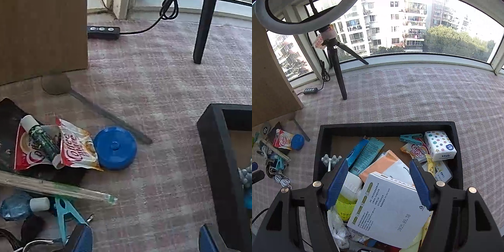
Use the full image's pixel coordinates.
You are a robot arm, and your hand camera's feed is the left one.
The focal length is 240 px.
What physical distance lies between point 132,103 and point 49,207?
150 millimetres

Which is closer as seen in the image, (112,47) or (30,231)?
(30,231)

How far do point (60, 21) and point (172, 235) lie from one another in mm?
258

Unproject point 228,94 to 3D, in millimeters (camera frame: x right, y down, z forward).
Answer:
(144, -49, 319)

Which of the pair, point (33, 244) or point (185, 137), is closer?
point (33, 244)

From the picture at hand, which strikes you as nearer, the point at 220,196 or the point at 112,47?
the point at 220,196

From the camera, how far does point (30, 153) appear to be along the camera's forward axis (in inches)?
9.30

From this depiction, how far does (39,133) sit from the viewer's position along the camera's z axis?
9.23 inches

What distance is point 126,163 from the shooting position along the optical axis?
240 millimetres

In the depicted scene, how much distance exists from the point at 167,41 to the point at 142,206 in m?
0.248

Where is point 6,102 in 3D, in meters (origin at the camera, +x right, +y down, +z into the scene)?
(-0.143, -0.032, 0.262)

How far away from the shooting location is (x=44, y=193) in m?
0.210

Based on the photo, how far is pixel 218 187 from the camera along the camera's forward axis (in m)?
0.231

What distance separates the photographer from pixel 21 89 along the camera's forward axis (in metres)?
0.279

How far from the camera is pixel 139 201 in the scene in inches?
9.10

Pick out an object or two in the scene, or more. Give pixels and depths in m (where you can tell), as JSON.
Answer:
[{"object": "ring-light tripod", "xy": [205, 17]}, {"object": "teal clothespin", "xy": [61, 215], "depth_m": 0.206}, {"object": "black bin", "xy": [213, 154], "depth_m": 0.243}, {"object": "blue round lid", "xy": [115, 148], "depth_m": 0.244}]

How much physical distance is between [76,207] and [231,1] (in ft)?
1.742

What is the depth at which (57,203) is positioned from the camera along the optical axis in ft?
0.685
